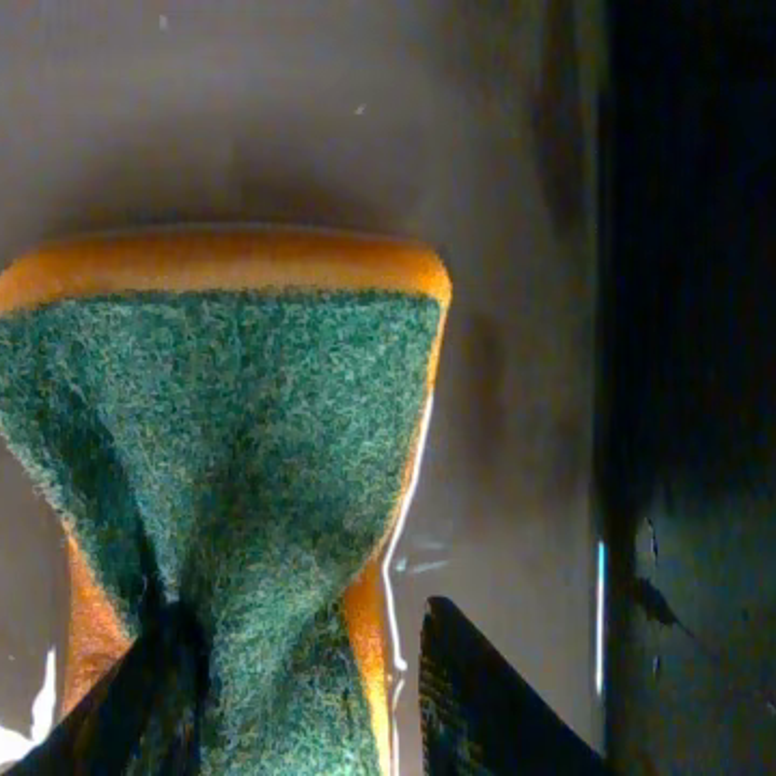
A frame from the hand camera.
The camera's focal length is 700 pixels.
How far back from the lens is the sponge? Round it. Reply in plain English.
Answer: Estimated at 8 cm.
how far to strafe and how far to raise or lower to aim at the sponge
Round it. Reply in plain English.
Answer: Correction is 1 cm left and 4 cm up.
